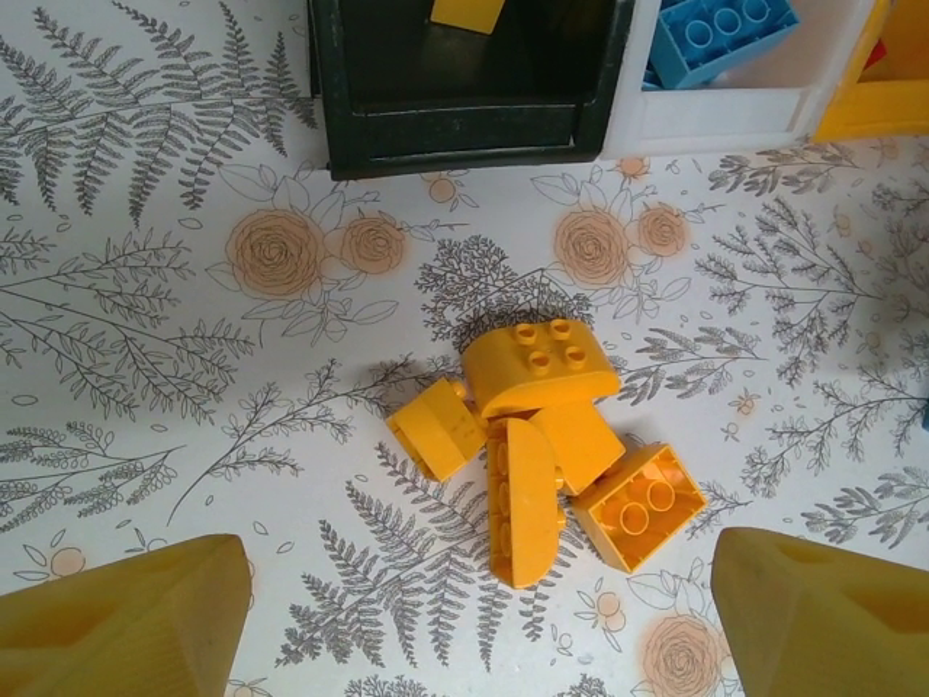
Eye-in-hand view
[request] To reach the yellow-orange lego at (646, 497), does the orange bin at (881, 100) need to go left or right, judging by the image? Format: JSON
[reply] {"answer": "left"}
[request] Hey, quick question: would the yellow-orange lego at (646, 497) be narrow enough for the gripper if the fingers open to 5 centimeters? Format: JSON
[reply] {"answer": true}
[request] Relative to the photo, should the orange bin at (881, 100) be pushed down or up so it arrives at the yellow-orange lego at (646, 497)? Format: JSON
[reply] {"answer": "down"}
